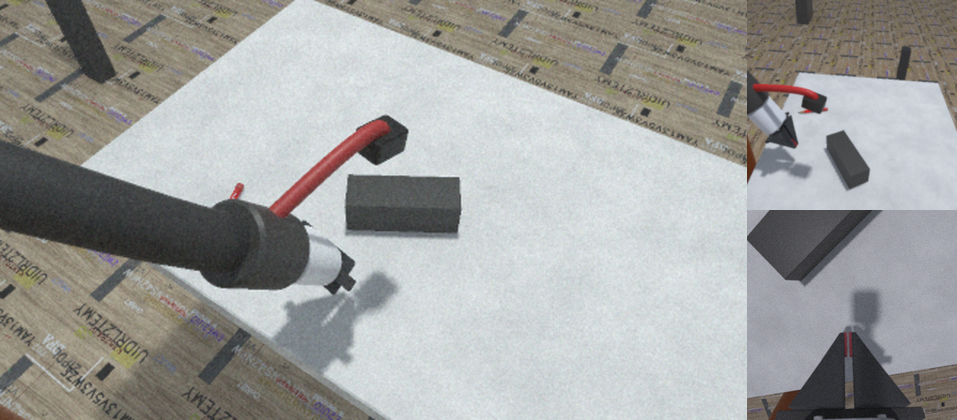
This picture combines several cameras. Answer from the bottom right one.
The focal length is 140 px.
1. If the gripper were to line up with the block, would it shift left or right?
left
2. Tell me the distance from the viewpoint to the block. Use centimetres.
approx. 11.6 cm
